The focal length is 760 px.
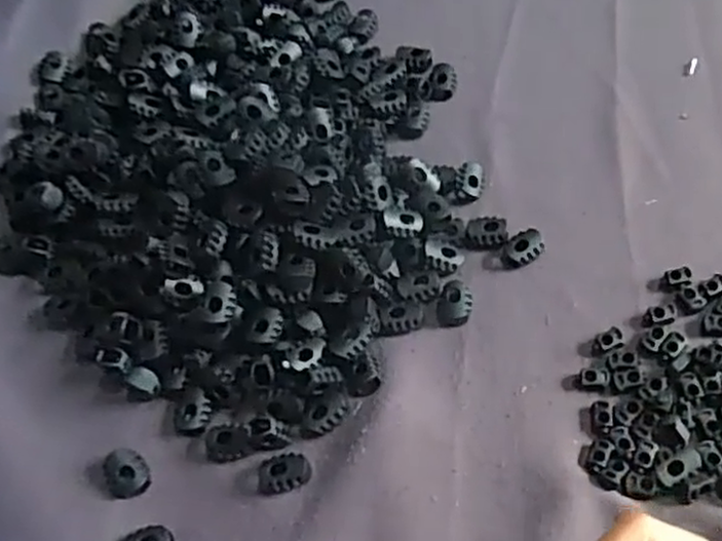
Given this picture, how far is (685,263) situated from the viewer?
0.37m

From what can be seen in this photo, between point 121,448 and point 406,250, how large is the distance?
165mm

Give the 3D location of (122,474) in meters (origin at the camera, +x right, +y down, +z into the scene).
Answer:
(-0.105, 0.094, 0.371)

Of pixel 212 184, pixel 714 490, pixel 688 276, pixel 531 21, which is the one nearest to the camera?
pixel 714 490

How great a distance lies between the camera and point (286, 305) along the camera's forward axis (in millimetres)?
381

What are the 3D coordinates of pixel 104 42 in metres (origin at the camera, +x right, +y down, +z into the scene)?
(-0.155, -0.141, 0.525)

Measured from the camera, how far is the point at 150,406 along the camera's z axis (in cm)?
39.3

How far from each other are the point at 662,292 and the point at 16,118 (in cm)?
39.0

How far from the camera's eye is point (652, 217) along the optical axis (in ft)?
1.26

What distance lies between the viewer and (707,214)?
379 mm

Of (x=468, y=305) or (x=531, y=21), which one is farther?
(x=531, y=21)

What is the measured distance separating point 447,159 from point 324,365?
0.14m

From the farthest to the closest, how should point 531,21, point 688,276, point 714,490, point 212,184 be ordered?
1. point 531,21
2. point 212,184
3. point 688,276
4. point 714,490

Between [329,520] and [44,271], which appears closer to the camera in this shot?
[329,520]

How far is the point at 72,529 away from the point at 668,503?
26.5 centimetres

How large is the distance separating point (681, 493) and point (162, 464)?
0.24m

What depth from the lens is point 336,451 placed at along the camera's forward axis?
0.35m

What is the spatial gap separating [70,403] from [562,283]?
249 millimetres

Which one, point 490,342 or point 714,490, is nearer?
point 714,490

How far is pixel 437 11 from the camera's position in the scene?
498mm

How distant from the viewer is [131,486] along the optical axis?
37.0 centimetres

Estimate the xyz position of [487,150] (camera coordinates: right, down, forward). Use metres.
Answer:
(0.074, -0.068, 0.433)

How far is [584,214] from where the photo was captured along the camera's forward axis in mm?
396
